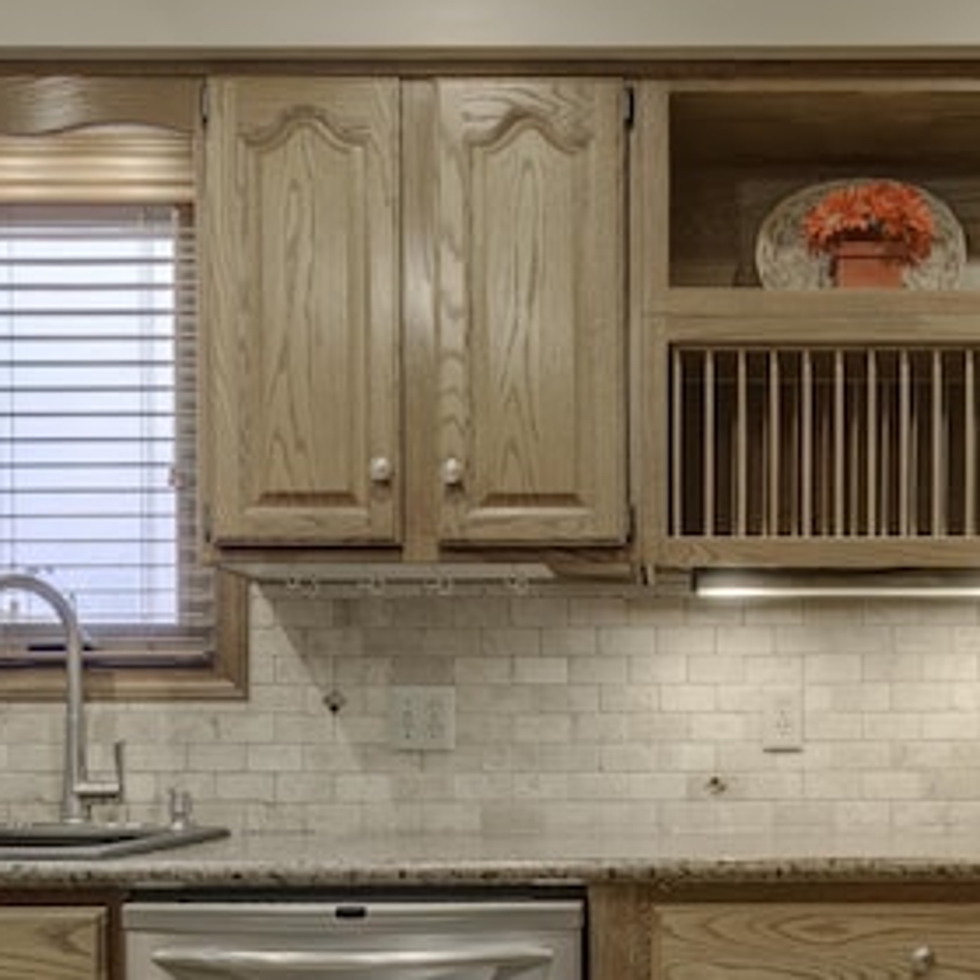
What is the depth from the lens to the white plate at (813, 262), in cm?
269.3
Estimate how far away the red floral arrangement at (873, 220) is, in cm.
251.0
